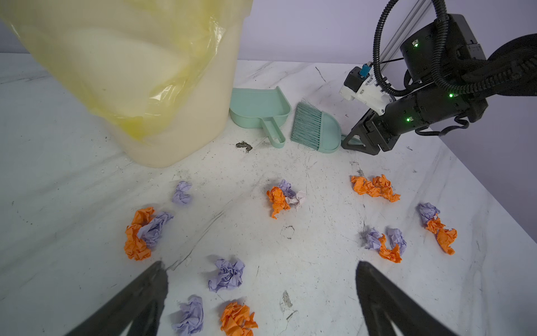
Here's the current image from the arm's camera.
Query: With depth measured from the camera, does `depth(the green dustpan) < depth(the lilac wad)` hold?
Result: no
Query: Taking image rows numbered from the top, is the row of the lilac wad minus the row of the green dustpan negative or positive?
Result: positive
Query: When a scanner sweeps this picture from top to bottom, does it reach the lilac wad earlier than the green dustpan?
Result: no
